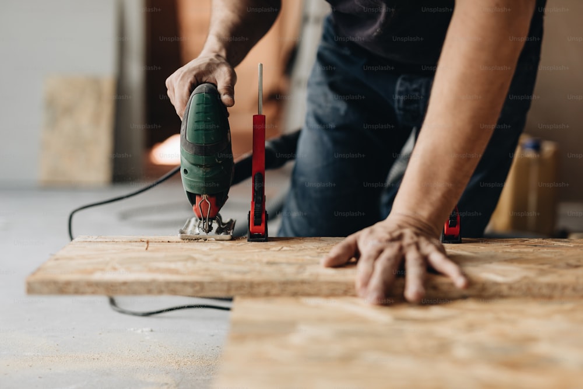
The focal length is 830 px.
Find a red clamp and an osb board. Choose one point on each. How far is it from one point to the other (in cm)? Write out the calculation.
Red clamp: at (259, 175), depth ≈ 118.2 cm
Osb board: at (78, 130), depth ≈ 323.4 cm
Difference across the image ≈ 81.7 cm
Depth difference = 323.4 - 118.2 = 205.2 cm
Straight-line distance = √(difference across the image² + depth difference²) = √(81.7² + 205.2²) = 220.9 cm
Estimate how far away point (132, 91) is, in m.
3.357
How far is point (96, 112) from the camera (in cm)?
325.2
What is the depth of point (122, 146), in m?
3.370
